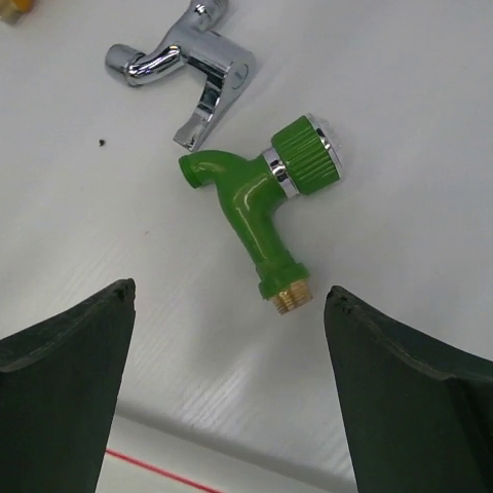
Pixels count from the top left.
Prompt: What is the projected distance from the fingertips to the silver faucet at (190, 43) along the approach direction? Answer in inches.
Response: About 6.2 in

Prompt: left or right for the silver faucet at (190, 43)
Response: Left

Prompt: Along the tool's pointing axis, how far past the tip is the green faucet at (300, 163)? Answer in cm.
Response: About 7.8 cm

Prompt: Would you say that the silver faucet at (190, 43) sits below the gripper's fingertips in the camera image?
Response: No

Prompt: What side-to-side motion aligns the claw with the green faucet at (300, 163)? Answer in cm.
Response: Right: 3.5 cm

